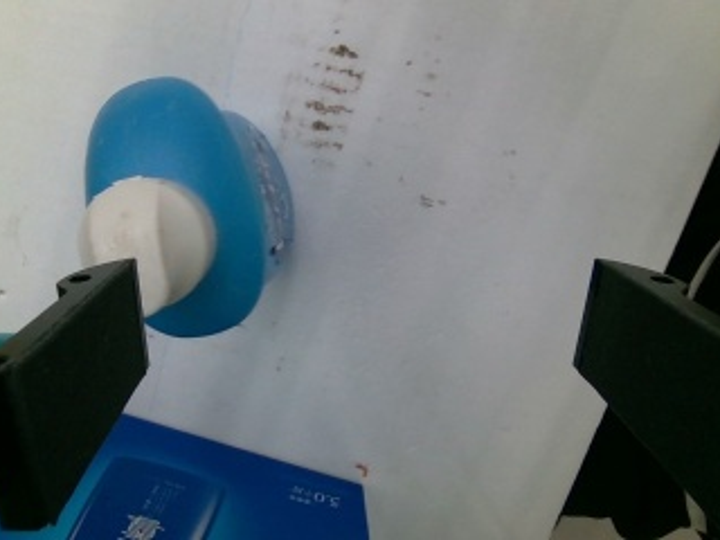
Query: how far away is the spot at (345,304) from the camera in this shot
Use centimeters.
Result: About 31.9 centimeters.
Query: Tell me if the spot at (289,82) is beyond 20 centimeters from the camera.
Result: Yes.
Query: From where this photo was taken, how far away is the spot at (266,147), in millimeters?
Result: About 267 millimeters.
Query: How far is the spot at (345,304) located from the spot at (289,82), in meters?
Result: About 0.143 meters.
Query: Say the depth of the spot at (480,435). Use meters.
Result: About 0.343 meters.
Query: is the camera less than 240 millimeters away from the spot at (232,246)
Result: Yes.
